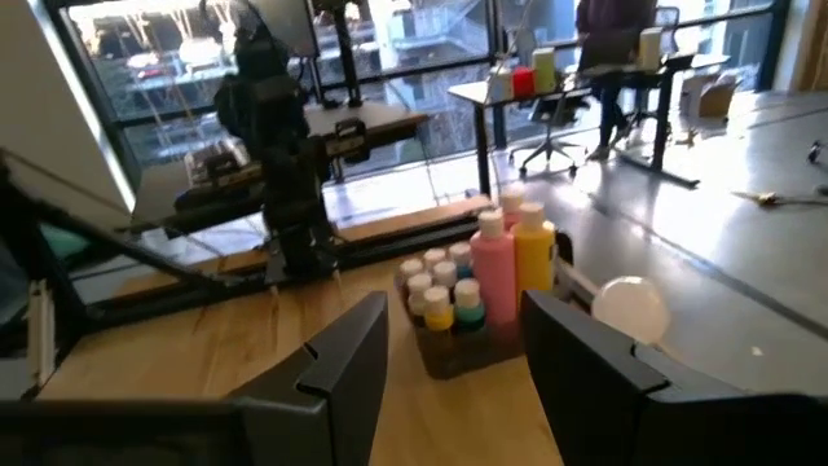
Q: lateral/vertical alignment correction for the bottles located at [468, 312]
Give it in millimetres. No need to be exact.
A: right 40 mm / down 189 mm
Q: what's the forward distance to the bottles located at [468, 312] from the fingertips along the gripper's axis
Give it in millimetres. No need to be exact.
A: 306 mm
